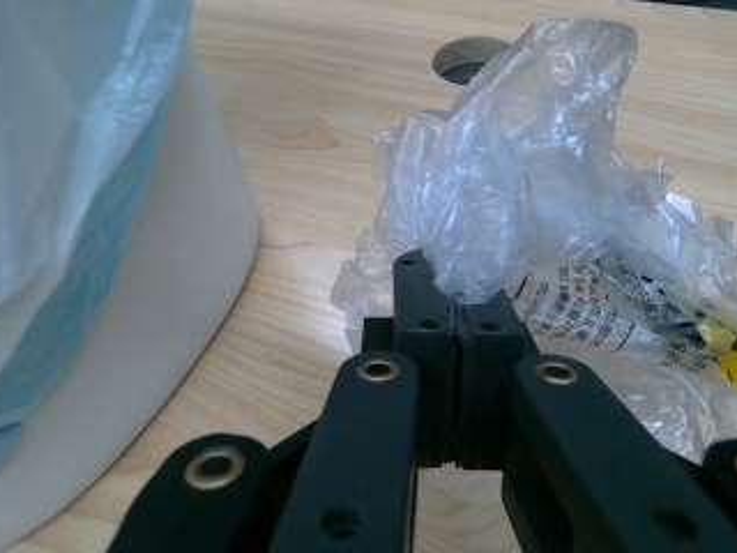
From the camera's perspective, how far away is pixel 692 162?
0.217 m

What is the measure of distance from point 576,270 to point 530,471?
0.055m

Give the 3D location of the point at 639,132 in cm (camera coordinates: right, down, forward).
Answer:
(13.0, -6.9, 23.2)

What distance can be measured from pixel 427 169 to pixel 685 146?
16.8 cm

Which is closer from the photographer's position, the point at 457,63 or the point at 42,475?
the point at 42,475

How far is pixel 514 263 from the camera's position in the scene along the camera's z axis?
105mm

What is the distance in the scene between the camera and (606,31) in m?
0.121

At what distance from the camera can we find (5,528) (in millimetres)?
157

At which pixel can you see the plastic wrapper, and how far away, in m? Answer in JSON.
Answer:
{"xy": [553, 231], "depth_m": 0.113}

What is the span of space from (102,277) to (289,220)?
108mm

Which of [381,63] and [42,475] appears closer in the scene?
[42,475]

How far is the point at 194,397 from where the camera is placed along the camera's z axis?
0.616ft

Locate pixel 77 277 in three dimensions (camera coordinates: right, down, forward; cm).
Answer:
(-6.9, 0.0, 12.2)

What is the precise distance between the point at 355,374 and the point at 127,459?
0.141m

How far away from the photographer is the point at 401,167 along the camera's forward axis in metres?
0.132

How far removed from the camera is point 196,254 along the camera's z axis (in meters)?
0.176

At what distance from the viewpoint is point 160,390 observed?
17.9cm

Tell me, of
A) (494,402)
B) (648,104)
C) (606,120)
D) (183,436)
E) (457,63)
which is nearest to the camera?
(494,402)
